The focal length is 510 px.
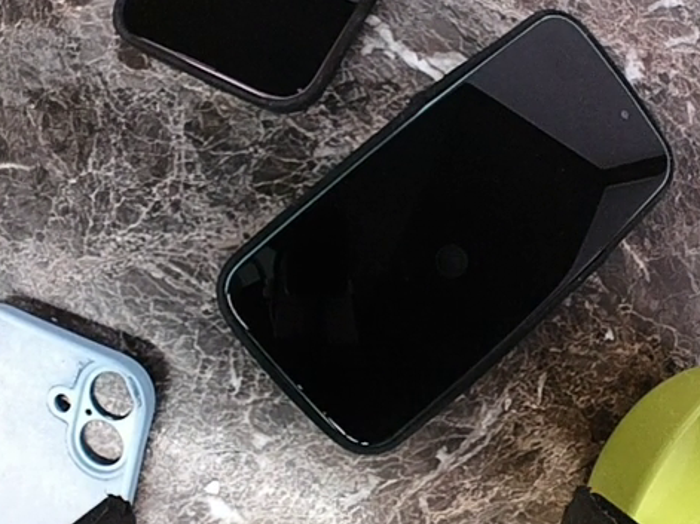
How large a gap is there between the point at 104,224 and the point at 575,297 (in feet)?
0.52

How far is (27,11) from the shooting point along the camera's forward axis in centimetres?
14.4

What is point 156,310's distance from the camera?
15.2 cm

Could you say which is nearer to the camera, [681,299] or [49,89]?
[49,89]

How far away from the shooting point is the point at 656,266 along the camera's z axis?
165mm

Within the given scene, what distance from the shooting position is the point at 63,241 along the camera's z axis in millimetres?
148

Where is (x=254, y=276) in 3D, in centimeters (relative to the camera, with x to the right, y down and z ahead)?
(-2.7, 0.4, 14.4)

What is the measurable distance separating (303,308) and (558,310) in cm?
8.5

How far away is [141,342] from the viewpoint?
0.497ft

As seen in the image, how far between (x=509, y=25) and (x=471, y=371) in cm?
11.7

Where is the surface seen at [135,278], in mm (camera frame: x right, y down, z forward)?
(-67, 5, 151)

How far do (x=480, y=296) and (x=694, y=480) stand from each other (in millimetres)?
123

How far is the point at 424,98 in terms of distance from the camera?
0.484 ft

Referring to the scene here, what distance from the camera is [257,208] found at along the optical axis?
0.503 ft

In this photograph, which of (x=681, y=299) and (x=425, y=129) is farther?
(x=681, y=299)

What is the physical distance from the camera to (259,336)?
0.14 meters

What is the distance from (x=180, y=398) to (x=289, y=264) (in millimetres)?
57

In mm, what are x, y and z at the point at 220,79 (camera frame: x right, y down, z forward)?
(-39, -55, 144)

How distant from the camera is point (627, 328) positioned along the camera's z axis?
165 mm

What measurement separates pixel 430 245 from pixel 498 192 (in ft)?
0.09
